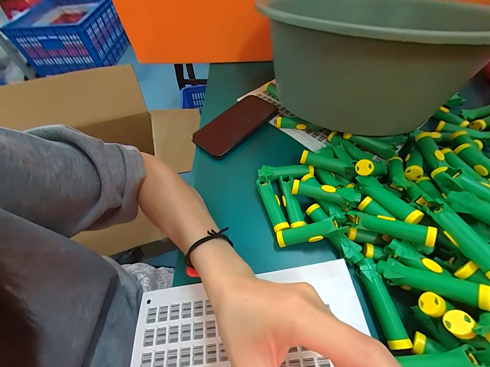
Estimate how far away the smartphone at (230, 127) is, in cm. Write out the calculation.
Opposite edges: (203, 150), (267, 101)
Physical span across the view ≈ 14.9 cm
Span in pixels = √((267 − 203)² + (150 − 101)²) = 81 px
Focal length ≈ 220 px
Depth = focal length × physical span / span in pixels = 220 × 14.9 / 81 = 40.5 cm
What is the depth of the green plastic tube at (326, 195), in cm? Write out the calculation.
Opposite edges: (292, 185), (360, 200)
Physical span across the view ≈ 8.8 cm
Span in pixels = √((360 − 292)² + (200 − 185)²) = 70 px
Depth = focal length × physical span / span in pixels = 220 × 8.8 / 70 = 27.7 cm
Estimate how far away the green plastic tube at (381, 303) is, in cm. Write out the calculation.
Opposite edges: (361, 259), (402, 349)
Physical span across the view ≈ 10.2 cm
Span in pixels = √((402 − 361)² + (349 − 259)²) = 99 px
Depth = focal length × physical span / span in pixels = 220 × 10.2 / 99 = 22.7 cm
